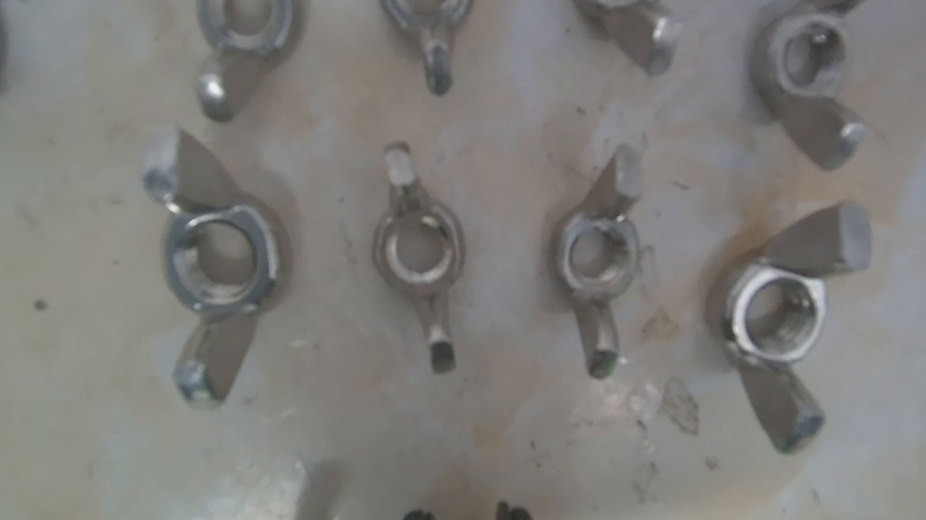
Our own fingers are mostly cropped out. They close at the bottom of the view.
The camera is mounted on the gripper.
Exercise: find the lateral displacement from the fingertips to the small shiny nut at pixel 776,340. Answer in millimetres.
right 51
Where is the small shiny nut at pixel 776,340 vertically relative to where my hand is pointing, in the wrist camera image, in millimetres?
up 27
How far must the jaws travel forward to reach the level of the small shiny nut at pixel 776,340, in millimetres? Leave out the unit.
13
